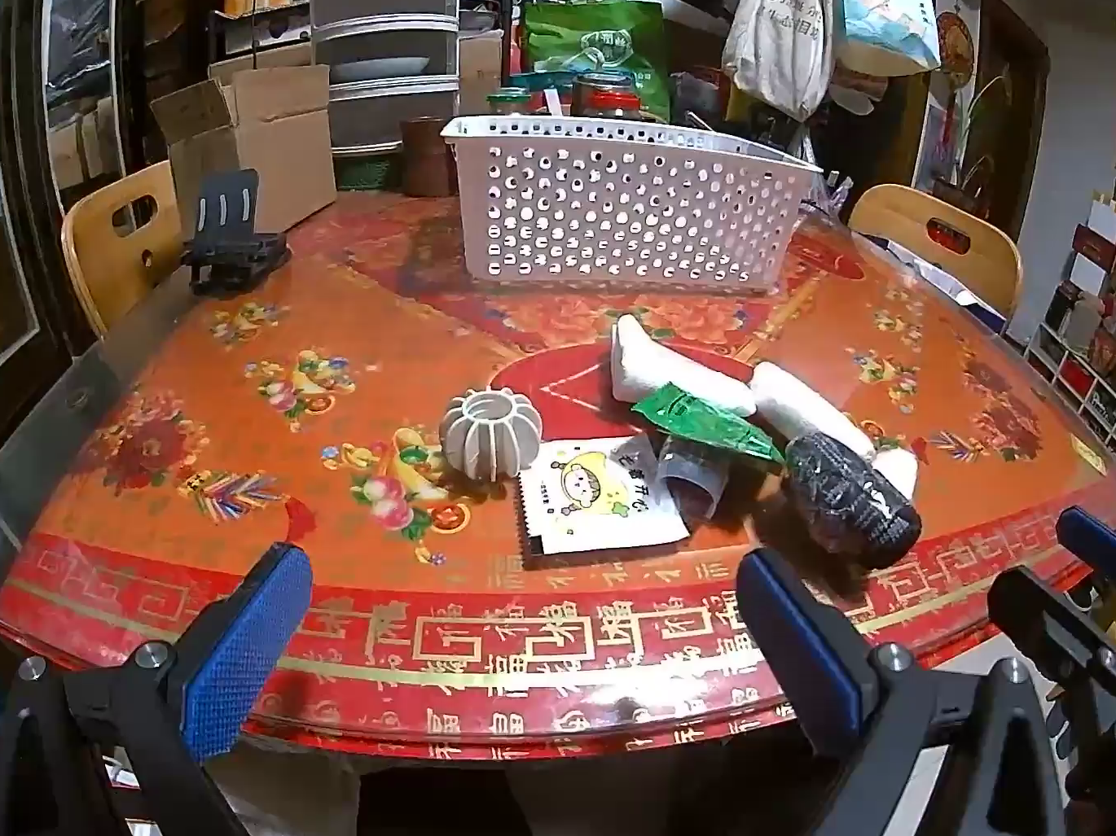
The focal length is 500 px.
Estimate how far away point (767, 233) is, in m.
0.356
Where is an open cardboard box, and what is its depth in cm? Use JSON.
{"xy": [268, 134], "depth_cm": 43.6}
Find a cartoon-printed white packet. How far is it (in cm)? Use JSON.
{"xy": [600, 496], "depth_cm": 20.6}
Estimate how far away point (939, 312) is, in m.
0.423
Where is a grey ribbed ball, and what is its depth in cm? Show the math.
Position in the image: (485, 433)
Edge pixels: (441, 442), (543, 427)
Size in the image = √((543 − 441)² + (442 − 427)²) = 103 px
Physical size ≈ 4.4 cm
Depth = focal length × physical size ÷ size in the image = 500 × 4.4 ÷ 103 = 21.4 cm
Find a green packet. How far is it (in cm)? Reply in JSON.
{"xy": [700, 418], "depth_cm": 21.5}
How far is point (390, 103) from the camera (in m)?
0.622
